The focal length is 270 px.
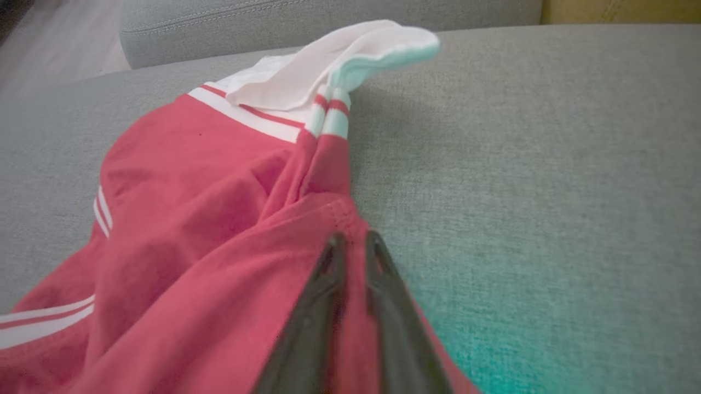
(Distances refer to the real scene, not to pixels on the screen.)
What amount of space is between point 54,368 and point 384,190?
0.506 ft

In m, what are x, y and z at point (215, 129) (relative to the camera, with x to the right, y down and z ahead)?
(-0.070, -0.046, 0.138)

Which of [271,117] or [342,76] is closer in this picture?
[342,76]

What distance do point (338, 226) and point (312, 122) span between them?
0.139 feet

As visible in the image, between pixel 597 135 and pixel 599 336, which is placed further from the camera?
pixel 597 135

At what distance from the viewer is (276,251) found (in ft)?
0.29

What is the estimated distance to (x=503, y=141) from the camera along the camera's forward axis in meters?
0.12

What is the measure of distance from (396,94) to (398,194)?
0.203 ft

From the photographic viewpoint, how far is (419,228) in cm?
11.1

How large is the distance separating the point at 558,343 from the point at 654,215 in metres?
0.06

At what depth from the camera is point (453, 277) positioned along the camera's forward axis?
10.1 cm

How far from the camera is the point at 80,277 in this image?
0.12 metres

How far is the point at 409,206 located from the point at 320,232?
0.140 feet

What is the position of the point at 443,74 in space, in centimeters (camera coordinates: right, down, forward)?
(5.0, -7.9, 14.5)

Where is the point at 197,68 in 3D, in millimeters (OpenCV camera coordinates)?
(-124, -122, 215)

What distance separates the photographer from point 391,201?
118 millimetres

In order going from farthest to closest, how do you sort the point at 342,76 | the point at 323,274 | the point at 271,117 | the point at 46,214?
the point at 46,214, the point at 271,117, the point at 342,76, the point at 323,274

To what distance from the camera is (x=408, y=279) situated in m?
0.10

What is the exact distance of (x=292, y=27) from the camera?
299mm

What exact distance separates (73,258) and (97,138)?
11.2 cm

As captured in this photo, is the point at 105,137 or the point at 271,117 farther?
the point at 105,137

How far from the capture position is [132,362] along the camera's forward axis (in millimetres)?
73

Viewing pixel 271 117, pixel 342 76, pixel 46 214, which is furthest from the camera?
pixel 46 214
